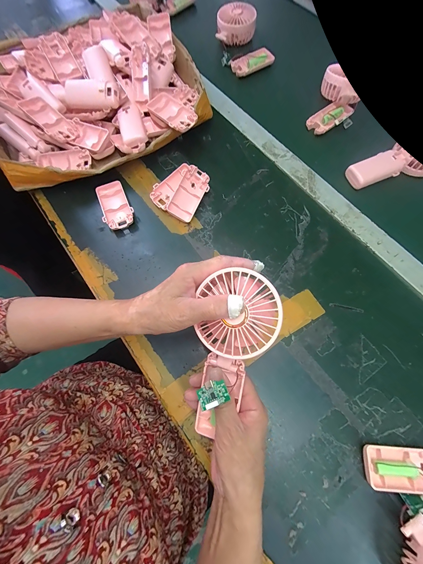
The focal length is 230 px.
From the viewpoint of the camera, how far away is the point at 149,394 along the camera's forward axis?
372mm

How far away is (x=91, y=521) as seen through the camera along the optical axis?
17.8 centimetres

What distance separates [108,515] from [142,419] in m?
0.136

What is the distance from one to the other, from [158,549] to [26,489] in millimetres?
119

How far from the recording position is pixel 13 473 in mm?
165

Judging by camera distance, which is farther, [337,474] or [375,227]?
[375,227]

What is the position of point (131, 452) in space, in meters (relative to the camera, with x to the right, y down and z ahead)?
(-0.092, 0.198, 0.268)

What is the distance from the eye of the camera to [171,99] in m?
0.423

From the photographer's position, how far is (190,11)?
2.073 feet

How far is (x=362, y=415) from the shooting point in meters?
0.309

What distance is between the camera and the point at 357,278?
1.206 feet

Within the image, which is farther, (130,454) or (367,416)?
(367,416)

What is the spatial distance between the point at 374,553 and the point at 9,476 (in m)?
0.384

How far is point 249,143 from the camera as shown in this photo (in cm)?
45.6

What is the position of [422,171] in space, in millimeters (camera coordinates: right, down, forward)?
(380, -199, 416)

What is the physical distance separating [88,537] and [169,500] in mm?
153

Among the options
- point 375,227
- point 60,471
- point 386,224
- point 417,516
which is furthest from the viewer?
point 386,224

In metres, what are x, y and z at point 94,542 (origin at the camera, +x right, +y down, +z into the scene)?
(-0.087, 0.193, 0.172)

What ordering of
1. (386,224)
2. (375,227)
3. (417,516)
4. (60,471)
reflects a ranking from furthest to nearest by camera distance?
(386,224)
(375,227)
(417,516)
(60,471)

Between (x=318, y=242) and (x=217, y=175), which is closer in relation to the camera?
(x=318, y=242)

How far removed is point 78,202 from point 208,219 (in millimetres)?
242

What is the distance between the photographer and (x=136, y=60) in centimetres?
41.7

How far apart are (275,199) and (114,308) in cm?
33.2
